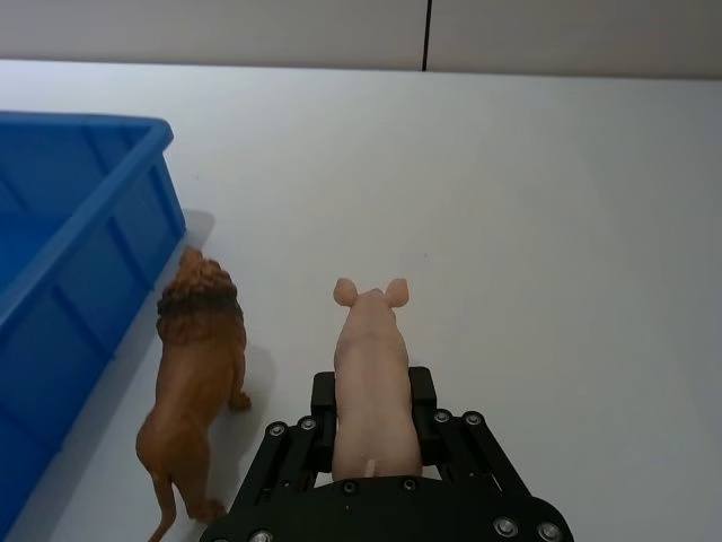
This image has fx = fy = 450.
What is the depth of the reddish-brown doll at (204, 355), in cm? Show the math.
Actual size ≈ 8.6 cm
Edge pixels: (181, 498), (219, 264)
Size in pixels = √((219 - 181)² + (498 - 264)²) = 237 px
Depth = focal length · actual size / size in pixels = 450 · 8.6 / 237 = 16.3 cm
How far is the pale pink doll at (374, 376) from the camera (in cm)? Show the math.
Actual size ≈ 2.5 cm
Edge pixels: (335, 379), (408, 374)
Size in pixels = √((408 - 335)² + (379 - 374)²) = 73 px
Depth = focal length · actual size / size in pixels = 450 · 2.5 / 73 = 15.4 cm
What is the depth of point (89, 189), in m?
0.285
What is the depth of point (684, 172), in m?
0.331
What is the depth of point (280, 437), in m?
0.139
